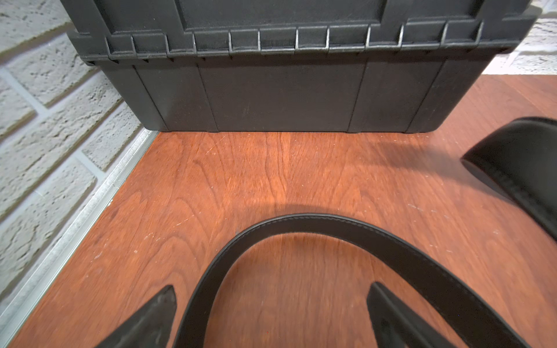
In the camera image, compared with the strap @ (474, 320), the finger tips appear higher.
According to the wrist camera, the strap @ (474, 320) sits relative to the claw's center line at 0.039 metres down.
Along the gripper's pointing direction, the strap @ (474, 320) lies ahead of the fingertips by 0.008 metres.
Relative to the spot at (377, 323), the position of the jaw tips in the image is higher.
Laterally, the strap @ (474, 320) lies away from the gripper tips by 0.123 metres right.
